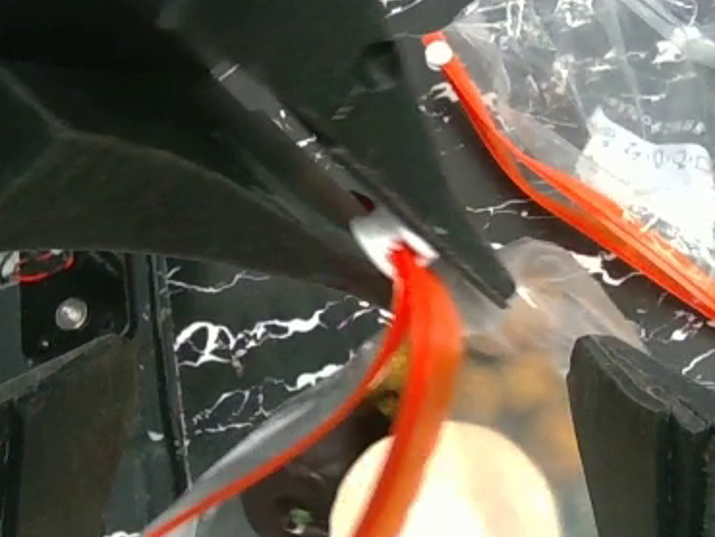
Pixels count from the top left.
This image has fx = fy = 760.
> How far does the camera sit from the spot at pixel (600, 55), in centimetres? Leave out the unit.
47.6
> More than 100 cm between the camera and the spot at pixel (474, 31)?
no
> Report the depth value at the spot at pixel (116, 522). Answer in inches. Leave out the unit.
16.8
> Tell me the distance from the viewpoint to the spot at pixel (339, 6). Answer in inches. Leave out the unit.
3.6
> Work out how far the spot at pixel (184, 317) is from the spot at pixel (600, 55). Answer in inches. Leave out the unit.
12.1
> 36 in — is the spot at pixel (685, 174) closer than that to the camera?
yes
